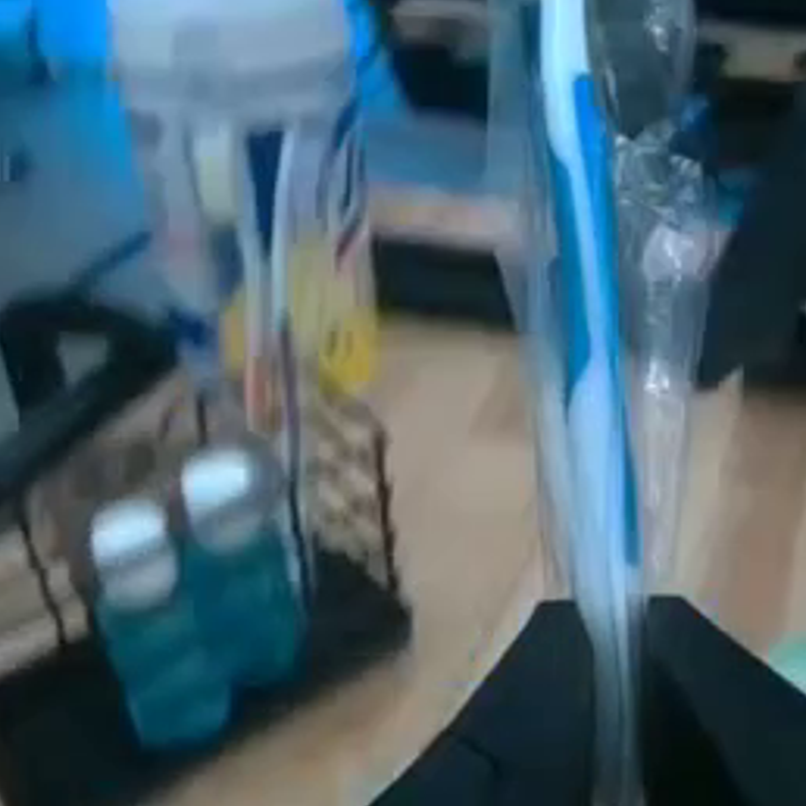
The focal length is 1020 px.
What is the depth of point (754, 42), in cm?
20.6
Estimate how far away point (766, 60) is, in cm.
20.6
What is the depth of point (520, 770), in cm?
6.8
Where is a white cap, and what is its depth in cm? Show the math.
Location: (126, 535)
Edge pixels: (121, 505), (146, 608)
Apparent size = sqrt((146 - 121)**2 + (608 - 505)**2) = 106 px
True size ~ 3.3 cm
Depth = focal length * true size / apparent size = 1020 * 3.3 / 106 = 31.8 cm
